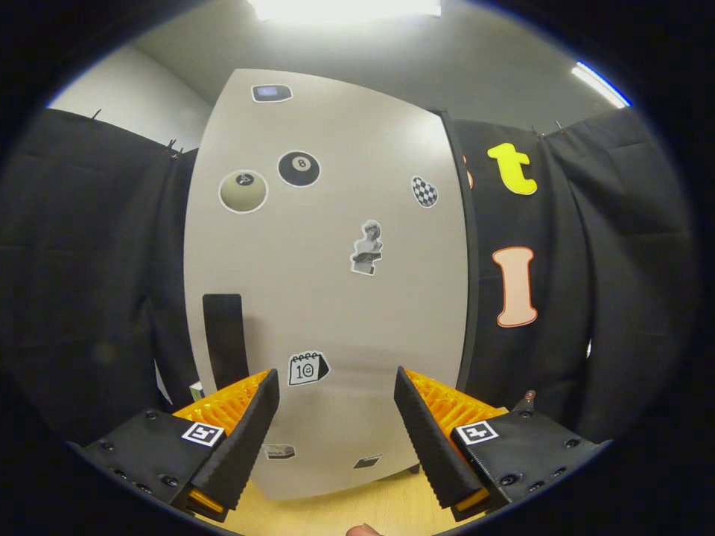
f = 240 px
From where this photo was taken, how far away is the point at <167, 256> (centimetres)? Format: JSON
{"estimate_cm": 79.5}
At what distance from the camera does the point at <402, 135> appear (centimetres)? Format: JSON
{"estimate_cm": 29.3}
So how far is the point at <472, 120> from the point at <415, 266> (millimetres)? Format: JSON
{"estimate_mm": 1115}
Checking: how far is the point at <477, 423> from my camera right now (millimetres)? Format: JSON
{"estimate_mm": 67}
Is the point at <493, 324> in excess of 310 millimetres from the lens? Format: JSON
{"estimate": true}
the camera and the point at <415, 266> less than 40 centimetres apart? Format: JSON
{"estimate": true}
